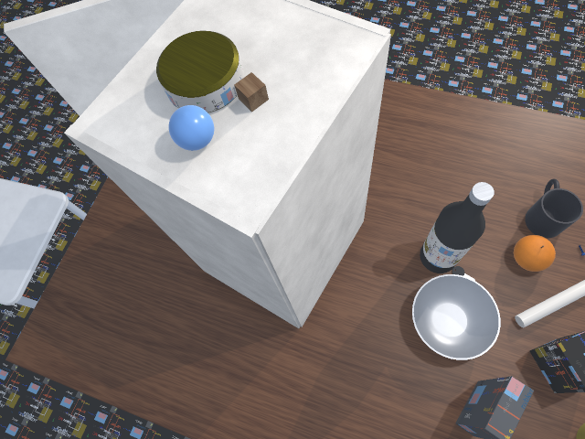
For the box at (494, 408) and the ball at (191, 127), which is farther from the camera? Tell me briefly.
The box, I'd say.
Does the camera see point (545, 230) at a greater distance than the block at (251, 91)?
yep
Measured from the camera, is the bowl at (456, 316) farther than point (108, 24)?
yep
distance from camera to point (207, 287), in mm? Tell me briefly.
The depth is 920 millimeters.
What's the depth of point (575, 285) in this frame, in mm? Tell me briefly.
It's about 831 millimeters away.
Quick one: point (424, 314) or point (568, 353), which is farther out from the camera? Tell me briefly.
It would be point (424, 314).
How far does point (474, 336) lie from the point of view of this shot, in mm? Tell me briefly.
Maybe 820 millimeters.
